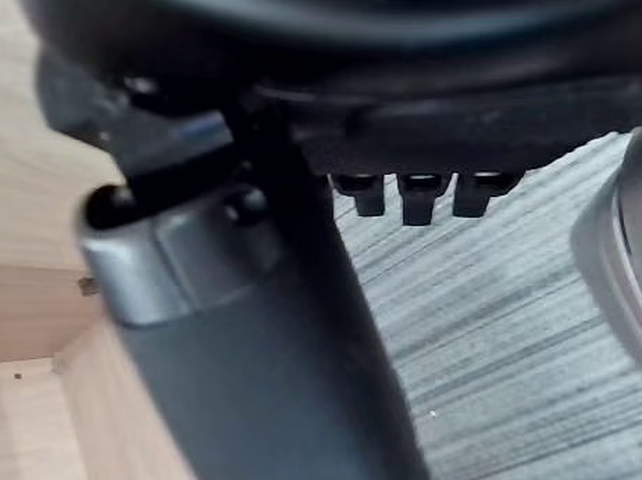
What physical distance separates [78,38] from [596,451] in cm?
64.2

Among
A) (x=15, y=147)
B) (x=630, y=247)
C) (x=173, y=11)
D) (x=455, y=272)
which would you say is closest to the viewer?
(x=173, y=11)

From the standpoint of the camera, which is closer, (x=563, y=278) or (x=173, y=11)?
(x=173, y=11)

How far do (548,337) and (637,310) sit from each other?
48.9cm

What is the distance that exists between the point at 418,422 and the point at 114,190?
2.093 ft

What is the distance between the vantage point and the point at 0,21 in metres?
0.377

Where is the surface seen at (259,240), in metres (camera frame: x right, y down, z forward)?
(-0.007, 0.000, 0.052)

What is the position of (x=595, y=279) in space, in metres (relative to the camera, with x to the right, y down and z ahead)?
(0.080, 0.011, 0.116)

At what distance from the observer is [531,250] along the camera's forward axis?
546 mm

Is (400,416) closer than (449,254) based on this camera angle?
Yes

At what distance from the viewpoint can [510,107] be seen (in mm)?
56

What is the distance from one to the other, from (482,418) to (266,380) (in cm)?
60.1

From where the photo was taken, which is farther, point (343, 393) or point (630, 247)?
point (630, 247)

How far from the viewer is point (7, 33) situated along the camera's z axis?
38.6 centimetres

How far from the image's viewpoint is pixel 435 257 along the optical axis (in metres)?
0.610

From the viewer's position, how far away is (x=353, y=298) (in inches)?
2.51

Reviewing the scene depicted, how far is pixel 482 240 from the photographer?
1.896 ft

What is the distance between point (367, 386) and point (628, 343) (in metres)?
0.093

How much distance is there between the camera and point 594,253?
0.113 meters

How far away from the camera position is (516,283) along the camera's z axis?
551 mm

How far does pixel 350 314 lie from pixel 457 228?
57.0cm

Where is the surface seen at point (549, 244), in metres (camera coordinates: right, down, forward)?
(0.304, 0.006, 0.535)

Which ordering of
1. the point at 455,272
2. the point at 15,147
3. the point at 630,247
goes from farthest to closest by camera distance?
1. the point at 455,272
2. the point at 15,147
3. the point at 630,247
